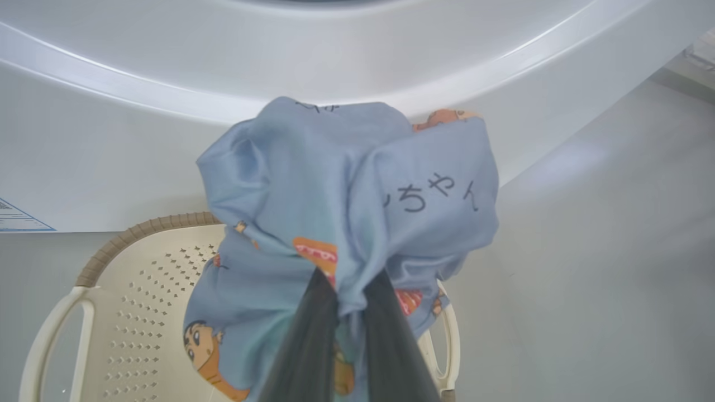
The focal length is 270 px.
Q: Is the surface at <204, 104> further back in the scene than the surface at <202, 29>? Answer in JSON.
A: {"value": true}
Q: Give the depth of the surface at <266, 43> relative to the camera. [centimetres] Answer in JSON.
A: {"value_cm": 15.4}
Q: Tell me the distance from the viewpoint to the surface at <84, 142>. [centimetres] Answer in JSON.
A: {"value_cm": 16.4}
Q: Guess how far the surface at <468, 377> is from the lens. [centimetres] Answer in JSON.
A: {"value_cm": 36.6}
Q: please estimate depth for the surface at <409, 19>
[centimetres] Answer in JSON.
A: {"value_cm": 15.7}
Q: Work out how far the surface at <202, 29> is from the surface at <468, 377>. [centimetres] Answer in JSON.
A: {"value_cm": 47.0}
